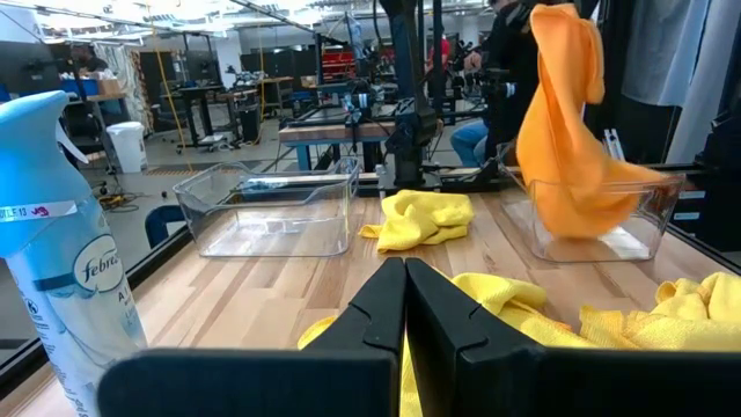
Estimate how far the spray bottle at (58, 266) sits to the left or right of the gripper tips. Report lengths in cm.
21 centimetres to the left
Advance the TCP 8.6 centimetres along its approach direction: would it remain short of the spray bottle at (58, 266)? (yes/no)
yes
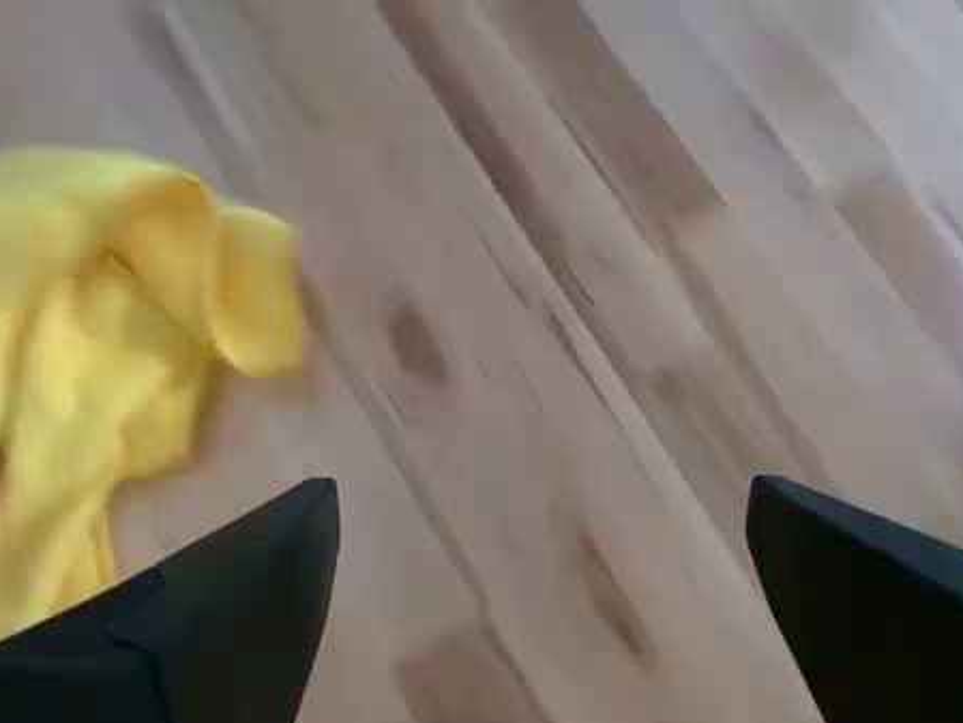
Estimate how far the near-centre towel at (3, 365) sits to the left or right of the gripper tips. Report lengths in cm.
17 centimetres to the left
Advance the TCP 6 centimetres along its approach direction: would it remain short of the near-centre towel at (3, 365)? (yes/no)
yes
